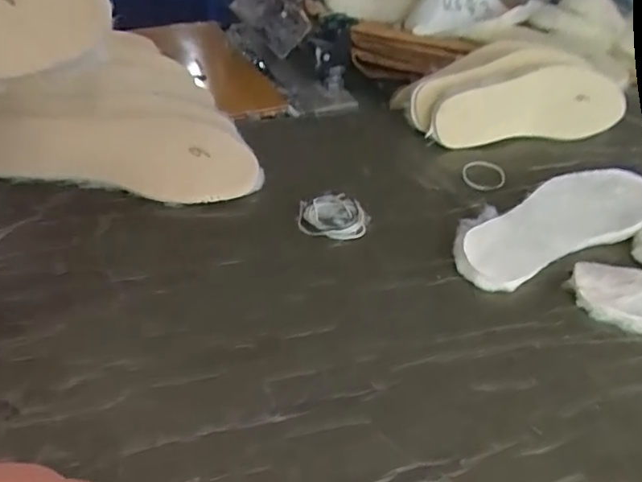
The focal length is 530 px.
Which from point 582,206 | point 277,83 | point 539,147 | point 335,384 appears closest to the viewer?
point 335,384

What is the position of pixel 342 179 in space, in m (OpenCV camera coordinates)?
(0.022, -0.063, 0.553)

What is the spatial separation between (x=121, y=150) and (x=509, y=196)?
416 mm

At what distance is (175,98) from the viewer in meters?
0.57

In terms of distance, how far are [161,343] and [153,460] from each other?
0.298 ft

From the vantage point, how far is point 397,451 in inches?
13.77

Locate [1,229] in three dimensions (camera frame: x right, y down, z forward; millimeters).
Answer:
(-282, -10, 471)

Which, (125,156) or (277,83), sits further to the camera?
(277,83)

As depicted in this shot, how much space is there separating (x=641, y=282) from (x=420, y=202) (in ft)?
0.70

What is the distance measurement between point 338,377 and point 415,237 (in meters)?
0.18

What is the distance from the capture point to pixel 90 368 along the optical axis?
37.7cm

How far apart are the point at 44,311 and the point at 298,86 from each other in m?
0.46

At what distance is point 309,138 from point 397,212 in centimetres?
15.3

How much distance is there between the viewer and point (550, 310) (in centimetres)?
45.8

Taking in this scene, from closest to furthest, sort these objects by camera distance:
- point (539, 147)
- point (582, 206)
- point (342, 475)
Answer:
point (342, 475), point (582, 206), point (539, 147)

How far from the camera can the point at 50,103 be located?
0.51 metres

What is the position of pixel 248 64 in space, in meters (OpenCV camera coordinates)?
(-0.110, -0.266, 0.805)

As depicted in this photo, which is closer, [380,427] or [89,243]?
[380,427]

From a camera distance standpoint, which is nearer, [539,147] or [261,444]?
[261,444]

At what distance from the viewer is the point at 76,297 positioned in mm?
426

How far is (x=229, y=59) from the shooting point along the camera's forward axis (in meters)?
0.87

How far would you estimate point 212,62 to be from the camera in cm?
85.6

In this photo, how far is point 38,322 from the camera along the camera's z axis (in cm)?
40.3
